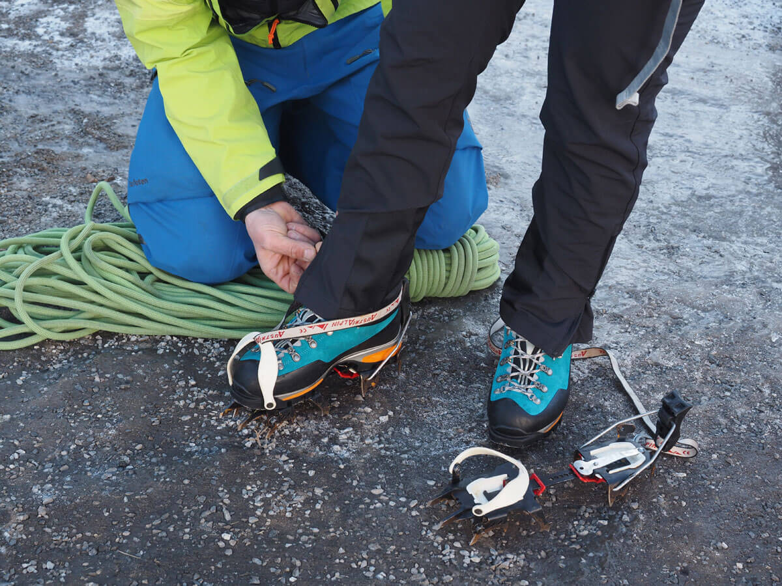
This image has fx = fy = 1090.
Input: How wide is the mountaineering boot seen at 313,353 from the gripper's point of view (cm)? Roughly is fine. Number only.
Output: 11
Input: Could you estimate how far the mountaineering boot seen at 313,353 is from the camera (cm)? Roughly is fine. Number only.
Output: 150
